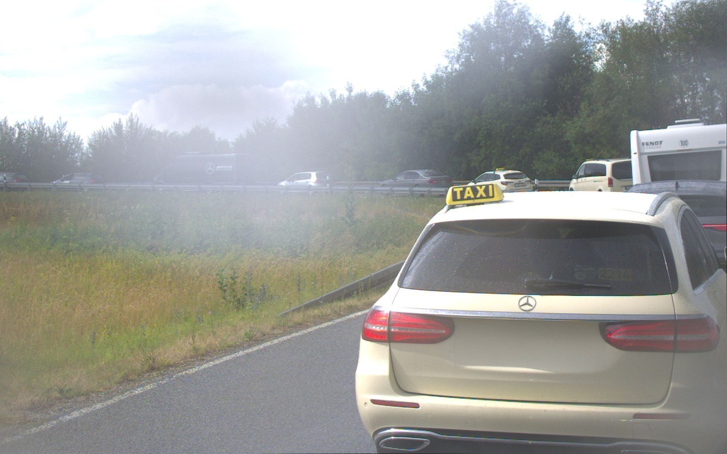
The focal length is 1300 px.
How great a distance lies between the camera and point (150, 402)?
935cm

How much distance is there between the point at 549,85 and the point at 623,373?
7056 centimetres

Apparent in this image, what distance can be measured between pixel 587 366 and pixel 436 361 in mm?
659

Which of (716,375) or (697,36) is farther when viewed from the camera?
(697,36)

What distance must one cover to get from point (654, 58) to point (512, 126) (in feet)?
28.3

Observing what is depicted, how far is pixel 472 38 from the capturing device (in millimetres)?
78410

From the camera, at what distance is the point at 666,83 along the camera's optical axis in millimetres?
69192

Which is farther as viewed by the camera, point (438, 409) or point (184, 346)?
point (184, 346)

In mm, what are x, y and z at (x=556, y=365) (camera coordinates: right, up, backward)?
(840, -610, -5577)

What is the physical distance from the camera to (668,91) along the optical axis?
228ft

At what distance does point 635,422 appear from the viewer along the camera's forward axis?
18.2 feet

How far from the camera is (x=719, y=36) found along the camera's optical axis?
233 feet

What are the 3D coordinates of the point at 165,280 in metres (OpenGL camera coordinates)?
(-3.06, -0.91, -20.35)

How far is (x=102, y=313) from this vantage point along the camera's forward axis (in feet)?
51.6

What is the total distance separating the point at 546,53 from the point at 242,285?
193 feet

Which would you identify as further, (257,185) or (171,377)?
(257,185)

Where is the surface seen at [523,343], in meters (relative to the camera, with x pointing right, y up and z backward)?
(0.71, -0.53, -5.69)

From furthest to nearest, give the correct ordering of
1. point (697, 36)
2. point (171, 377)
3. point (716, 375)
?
point (697, 36) → point (171, 377) → point (716, 375)

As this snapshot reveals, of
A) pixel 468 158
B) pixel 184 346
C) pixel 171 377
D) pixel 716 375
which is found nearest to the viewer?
pixel 716 375

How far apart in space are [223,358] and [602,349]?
6.40m

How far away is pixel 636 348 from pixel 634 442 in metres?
0.40

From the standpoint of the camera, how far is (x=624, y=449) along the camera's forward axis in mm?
5475

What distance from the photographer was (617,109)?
6957 centimetres
